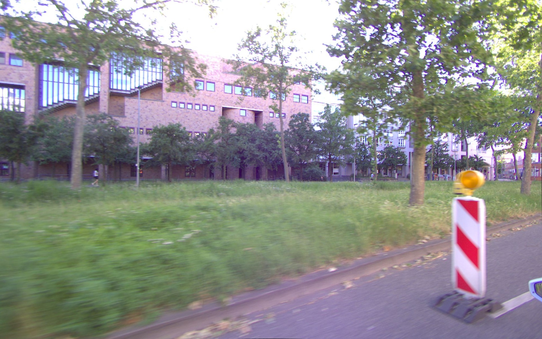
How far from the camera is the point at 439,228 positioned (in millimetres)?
6241

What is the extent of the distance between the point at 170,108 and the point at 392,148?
40983 mm

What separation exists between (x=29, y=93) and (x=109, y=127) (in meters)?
23.6

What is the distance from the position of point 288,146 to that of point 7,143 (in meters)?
26.8

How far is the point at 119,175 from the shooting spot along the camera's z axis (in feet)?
120

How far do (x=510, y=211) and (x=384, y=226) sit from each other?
6688 millimetres

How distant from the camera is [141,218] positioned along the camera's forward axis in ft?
17.2

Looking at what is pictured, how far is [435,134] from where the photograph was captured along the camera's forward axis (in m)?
8.14

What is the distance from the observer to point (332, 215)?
5.26m

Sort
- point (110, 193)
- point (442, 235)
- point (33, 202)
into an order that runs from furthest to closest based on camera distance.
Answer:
point (110, 193), point (33, 202), point (442, 235)

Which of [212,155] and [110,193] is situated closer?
[110,193]

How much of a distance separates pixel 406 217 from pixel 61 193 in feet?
40.2

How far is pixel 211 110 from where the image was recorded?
46372 mm

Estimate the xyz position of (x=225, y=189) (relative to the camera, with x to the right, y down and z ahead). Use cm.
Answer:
(-256, 94, 1511)

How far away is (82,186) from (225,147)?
19202mm

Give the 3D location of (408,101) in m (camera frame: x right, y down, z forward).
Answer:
(3.14, -1.57, 6.46)

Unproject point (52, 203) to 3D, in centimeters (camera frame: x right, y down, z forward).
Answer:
(-750, 105, 944)

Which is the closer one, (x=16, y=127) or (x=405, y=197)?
(x=405, y=197)

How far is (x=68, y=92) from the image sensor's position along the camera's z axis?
41608 millimetres

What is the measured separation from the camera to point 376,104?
784cm

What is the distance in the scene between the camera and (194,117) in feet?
149

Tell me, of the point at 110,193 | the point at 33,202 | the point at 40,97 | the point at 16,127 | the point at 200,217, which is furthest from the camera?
the point at 40,97

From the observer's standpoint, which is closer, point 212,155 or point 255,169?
point 212,155
